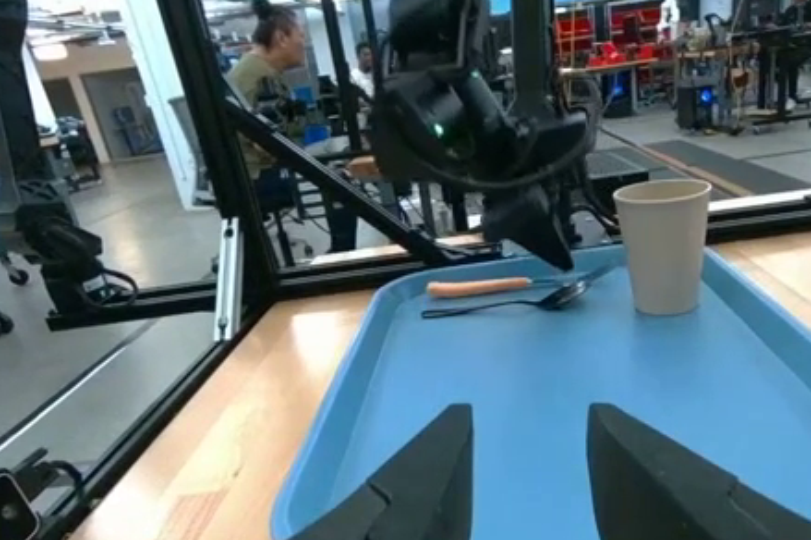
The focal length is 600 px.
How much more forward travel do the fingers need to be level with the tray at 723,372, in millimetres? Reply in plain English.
Roughly 286 mm ahead of the tips.
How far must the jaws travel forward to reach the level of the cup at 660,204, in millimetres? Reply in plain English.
383 mm.
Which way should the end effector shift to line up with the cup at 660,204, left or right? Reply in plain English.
Going by the photo, right.
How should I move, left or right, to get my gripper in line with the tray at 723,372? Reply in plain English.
It's right for the tray at 723,372.
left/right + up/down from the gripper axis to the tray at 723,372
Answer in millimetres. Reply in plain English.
You'd move 161 mm to the right and 128 mm down.
